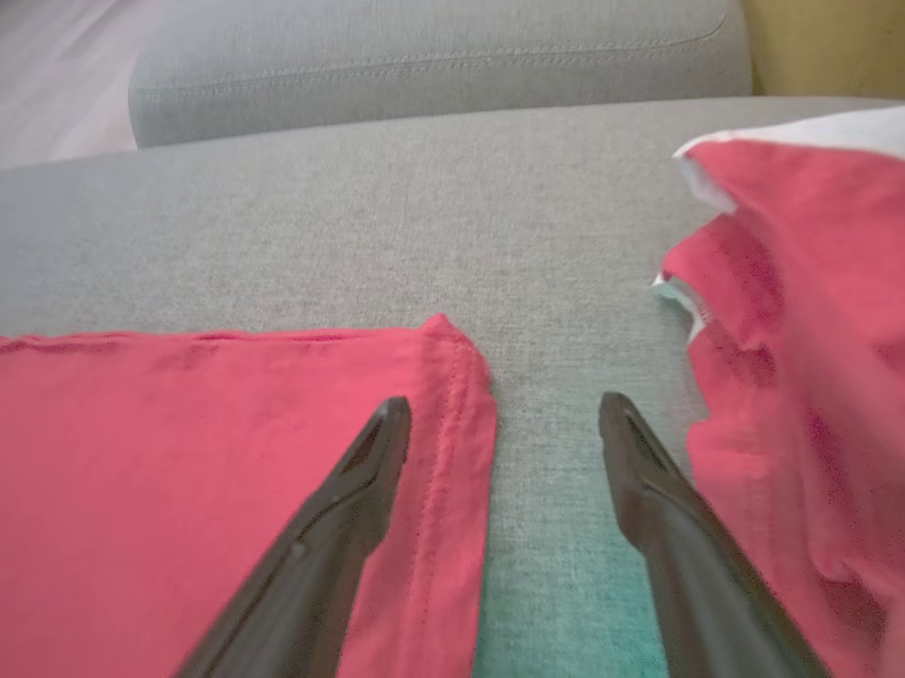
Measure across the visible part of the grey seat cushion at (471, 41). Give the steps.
Actual size ~ 49.8 cm
Edge pixels: (134, 71), (741, 18)
Apparent size = sqrt((741 - 134)**2 + (71 - 18)**2) = 609 px
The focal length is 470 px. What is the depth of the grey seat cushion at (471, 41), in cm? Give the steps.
Depth = focal length * actual size / apparent size = 470 * 49.8 / 609 = 38.4 cm
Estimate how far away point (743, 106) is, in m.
0.246
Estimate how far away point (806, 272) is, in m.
0.087
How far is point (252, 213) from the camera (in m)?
0.207
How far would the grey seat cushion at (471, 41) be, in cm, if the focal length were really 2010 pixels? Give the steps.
Depth = focal length * actual size / apparent size = 2010 * 49.8 / 609 = 164.4 cm
